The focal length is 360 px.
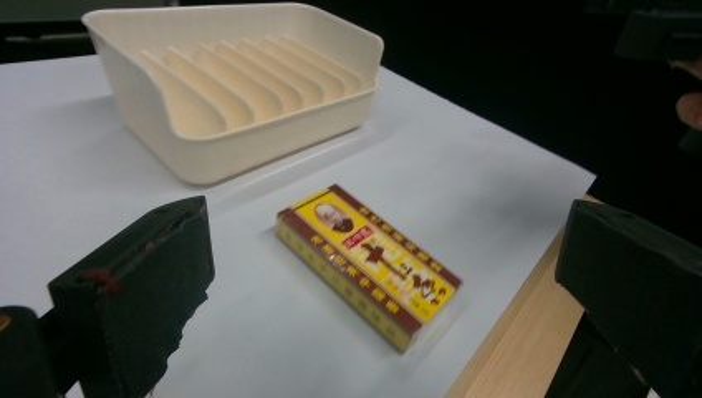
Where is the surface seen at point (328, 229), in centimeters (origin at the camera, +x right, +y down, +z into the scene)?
(-1.5, 2.1, 24.6)

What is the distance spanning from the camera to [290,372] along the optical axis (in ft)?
0.632

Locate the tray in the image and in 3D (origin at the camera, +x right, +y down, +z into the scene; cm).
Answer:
(199, 153), at (-10.9, -3.3, 25.7)

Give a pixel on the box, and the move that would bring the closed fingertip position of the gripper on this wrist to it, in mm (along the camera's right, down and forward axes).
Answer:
(370, 264), offset (2, 34, 115)

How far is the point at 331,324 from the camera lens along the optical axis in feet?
0.718

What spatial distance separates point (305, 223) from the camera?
0.808 ft

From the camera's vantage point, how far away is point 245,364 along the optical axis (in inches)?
7.53

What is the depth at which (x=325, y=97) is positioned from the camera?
33.0 cm

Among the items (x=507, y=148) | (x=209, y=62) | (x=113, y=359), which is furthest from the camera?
(x=507, y=148)

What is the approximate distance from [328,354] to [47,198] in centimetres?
22.3

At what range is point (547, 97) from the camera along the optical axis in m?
0.641

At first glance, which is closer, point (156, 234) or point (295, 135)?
point (156, 234)

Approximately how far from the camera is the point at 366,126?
1.356 ft

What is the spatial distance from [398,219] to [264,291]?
0.421 ft

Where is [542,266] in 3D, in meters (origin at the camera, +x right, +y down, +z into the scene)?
(0.156, 0.054, 0.292)

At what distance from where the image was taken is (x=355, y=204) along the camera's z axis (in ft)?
0.883

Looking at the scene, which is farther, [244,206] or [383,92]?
[383,92]

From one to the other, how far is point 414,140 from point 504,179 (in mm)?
106

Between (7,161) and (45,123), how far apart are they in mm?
57
